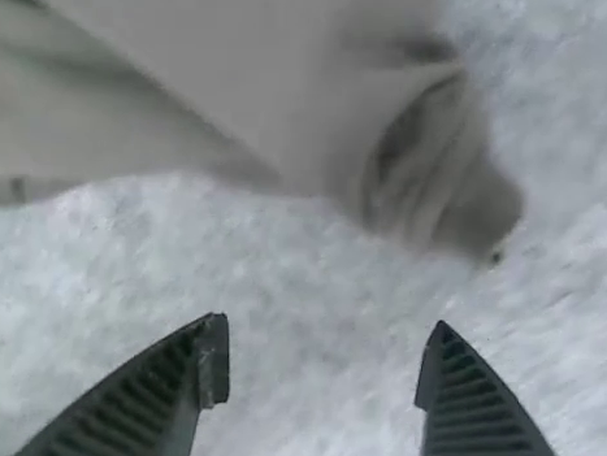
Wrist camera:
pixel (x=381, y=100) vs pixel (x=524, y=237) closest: Pixel (x=381, y=100).
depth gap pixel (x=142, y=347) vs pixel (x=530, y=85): 31 mm.
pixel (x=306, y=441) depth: 248 mm.
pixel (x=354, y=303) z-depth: 223 mm.
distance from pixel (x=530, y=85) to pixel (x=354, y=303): 96 mm.
